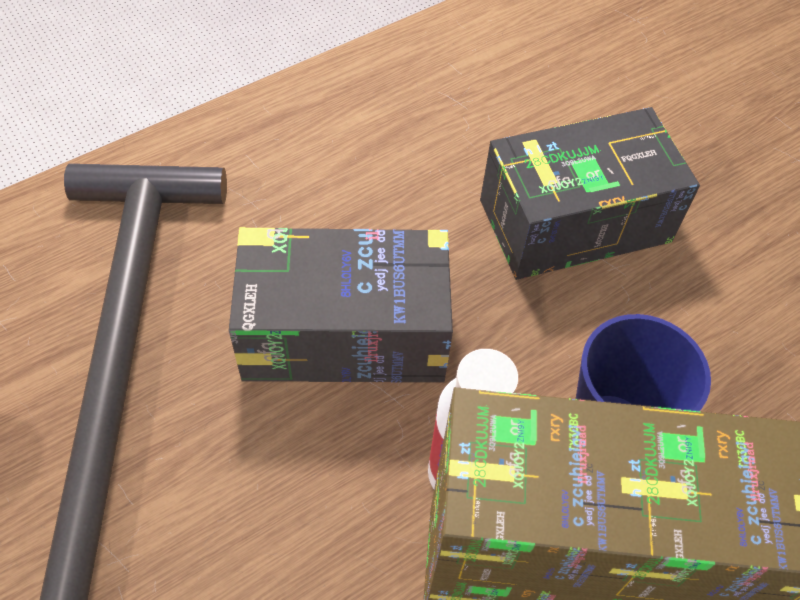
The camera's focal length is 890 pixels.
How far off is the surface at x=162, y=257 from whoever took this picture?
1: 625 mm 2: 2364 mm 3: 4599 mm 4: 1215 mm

1

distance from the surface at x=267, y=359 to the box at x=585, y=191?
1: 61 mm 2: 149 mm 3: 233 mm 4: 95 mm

3

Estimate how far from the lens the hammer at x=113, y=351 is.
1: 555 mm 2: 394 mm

1

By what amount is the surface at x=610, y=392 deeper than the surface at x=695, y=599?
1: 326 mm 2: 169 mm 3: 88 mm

2

